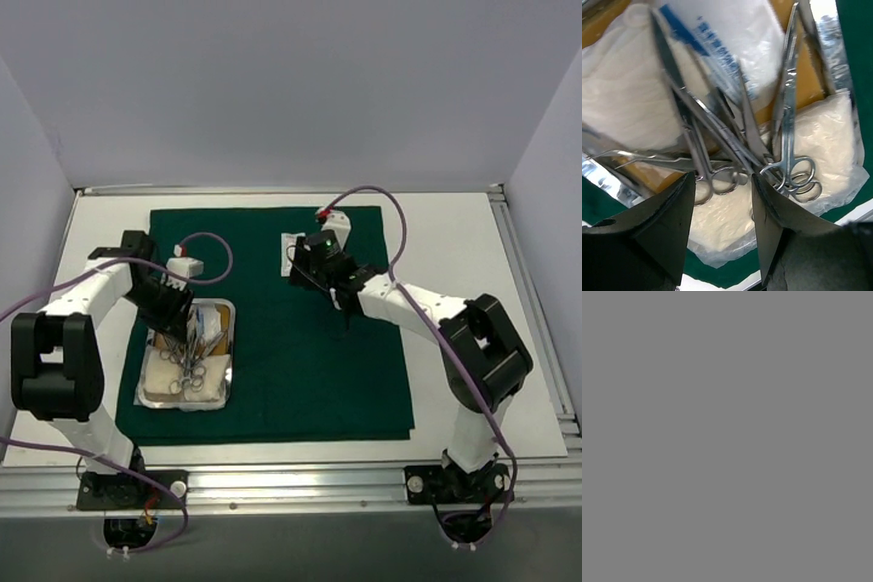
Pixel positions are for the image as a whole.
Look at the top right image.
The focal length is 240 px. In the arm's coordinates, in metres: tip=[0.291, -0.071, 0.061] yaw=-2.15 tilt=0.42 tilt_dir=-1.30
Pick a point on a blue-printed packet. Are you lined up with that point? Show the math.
Blue-printed packet: pixel (733, 43)
Where the gripper would land: (713, 149)
Offset right in the image: about 0.013 m
Offset up in the image: about 0.074 m
Image right, in the arm's axes = (cos(yaw), sin(yaw)) = (cos(-2.15), sin(-2.15)) = (-0.547, -0.837)
Image up, in the arm's axes = (-sin(yaw), cos(yaw)) = (0.837, -0.547)
Move = offset right * image right + offset up * image up = 0.013 * (-0.547, -0.837) + 0.074 * (0.837, -0.547) = (0.055, -0.051) m
Goal = tip + move = (0.291, -0.071) + (0.055, -0.051) = (0.346, -0.122) m
Length of the move = sqrt(0.055^2 + (-0.051)^2) = 0.075 m
Lined up (within 0.02 m)? 0.075 >= 0.02, so no
